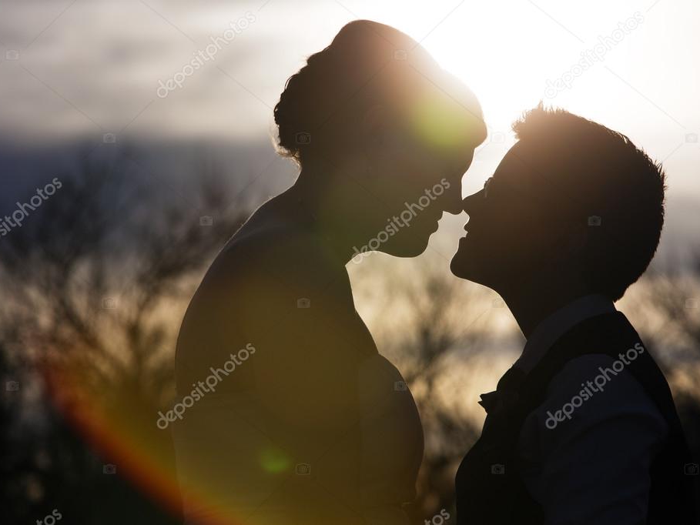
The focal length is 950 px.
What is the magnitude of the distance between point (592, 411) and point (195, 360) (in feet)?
4.56

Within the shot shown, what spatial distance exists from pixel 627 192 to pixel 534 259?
46cm

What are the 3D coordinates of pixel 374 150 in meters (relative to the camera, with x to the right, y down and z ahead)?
(0.09, -0.43, 3.66)

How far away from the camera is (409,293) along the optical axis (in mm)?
31498

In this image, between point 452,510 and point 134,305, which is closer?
point 134,305

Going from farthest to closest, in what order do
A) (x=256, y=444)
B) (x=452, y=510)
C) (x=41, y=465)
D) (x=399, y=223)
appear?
(x=452, y=510) > (x=41, y=465) > (x=399, y=223) > (x=256, y=444)

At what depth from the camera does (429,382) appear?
29977 millimetres

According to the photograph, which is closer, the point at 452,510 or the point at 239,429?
the point at 239,429

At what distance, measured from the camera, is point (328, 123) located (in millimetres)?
3708

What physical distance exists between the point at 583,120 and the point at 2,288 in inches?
1067

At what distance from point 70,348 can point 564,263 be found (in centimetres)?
2446

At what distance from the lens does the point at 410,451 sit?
3453mm

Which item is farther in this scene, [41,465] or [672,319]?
[672,319]

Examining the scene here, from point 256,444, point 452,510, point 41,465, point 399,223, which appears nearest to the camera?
point 256,444

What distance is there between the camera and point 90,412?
26039mm

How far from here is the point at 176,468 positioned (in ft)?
11.4

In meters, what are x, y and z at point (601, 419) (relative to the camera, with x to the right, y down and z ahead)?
(0.80, 0.50, 3.03)

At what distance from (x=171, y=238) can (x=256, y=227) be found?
26.4 m

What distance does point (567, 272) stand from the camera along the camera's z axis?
12.4ft

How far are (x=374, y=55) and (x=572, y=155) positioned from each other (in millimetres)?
911

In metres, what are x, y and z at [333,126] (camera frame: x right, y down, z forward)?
(-0.07, -0.53, 3.69)

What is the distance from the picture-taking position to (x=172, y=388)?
26.6m

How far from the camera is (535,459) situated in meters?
3.29
